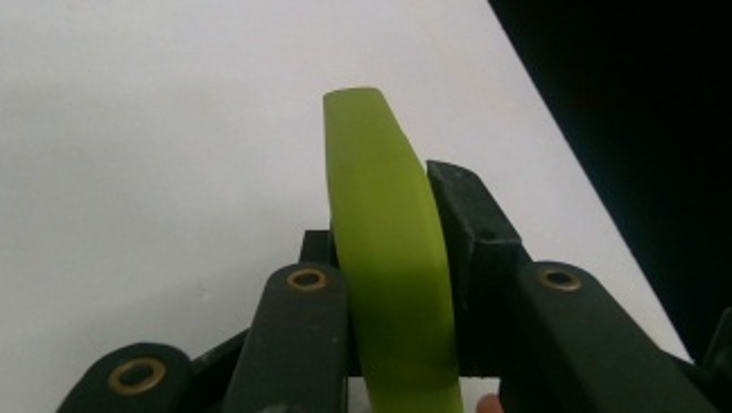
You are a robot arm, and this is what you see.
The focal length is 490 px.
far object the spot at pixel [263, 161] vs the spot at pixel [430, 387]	the spot at pixel [263, 161]
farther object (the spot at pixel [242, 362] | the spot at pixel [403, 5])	the spot at pixel [403, 5]
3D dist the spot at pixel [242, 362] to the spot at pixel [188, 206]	13.9 centimeters
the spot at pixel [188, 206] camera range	18.5 centimeters
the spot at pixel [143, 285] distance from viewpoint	16.2 centimeters
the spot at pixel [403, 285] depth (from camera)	7.5 centimeters
